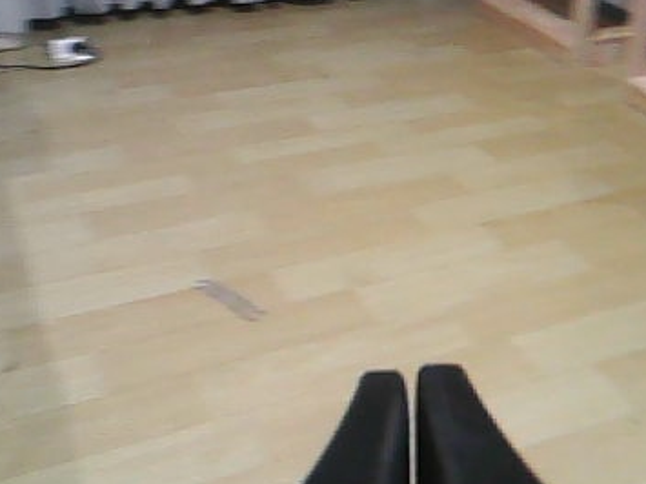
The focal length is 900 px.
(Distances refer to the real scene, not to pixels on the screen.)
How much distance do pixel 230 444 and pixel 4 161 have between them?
3.783 feet

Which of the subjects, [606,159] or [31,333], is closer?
[31,333]

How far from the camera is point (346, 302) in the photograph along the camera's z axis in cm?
172.5

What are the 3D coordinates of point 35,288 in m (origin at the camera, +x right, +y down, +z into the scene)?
(-0.541, 0.086, 1.782)

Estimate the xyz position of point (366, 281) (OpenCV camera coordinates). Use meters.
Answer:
(0.087, 0.078, 1.786)

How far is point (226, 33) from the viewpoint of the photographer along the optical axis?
3.05m

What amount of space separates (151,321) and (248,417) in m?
0.32

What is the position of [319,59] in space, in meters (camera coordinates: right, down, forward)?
(-0.011, -0.581, 2.856)

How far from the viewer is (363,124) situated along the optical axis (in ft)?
7.95

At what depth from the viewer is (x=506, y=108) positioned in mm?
2522

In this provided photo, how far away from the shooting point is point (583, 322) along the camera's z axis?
166.6cm

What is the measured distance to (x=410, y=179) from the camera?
2.16 metres

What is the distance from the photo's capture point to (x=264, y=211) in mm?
2021

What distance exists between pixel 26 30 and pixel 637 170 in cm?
195.6

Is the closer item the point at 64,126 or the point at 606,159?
the point at 606,159

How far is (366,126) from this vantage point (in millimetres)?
2410

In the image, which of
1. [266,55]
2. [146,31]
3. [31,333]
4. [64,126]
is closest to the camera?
[31,333]

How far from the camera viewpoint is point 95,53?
2.88 meters

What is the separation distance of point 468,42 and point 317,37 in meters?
0.51

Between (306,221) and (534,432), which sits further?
(306,221)

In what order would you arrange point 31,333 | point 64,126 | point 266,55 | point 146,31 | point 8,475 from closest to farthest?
point 8,475 → point 31,333 → point 64,126 → point 266,55 → point 146,31

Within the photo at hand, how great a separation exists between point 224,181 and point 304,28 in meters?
1.14

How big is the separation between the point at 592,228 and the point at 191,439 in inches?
39.88
